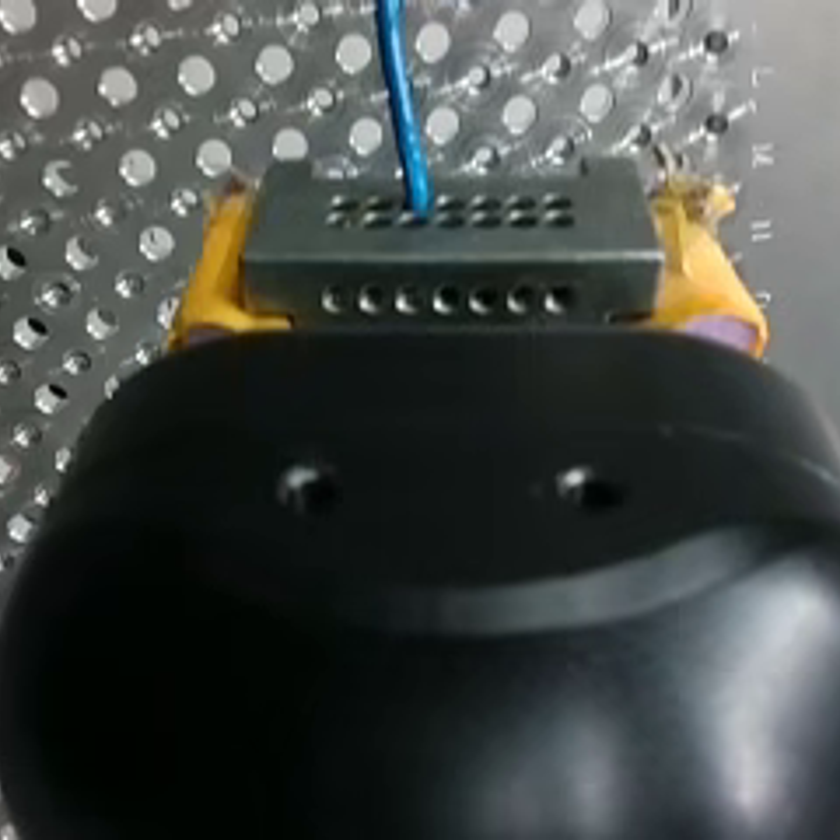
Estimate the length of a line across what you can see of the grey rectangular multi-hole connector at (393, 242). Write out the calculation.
Actual size ≈ 4.7 cm
Opposite edges: (246, 244), (655, 239)
Apparent size = sqrt((655 - 246)^2 + (244 - 239)^2) = 409 px
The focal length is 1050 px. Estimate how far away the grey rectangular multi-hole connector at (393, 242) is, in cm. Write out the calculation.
Distance = focal length * actual size / apparent size = 1050 * 4.7 / 409 = 12.1 cm
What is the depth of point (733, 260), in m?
0.294
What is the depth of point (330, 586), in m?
0.069
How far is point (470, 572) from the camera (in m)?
0.070
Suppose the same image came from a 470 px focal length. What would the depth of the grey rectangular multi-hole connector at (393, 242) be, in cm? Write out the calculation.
Distance = focal length * actual size / apparent size = 470 * 4.7 / 409 = 5.4 cm
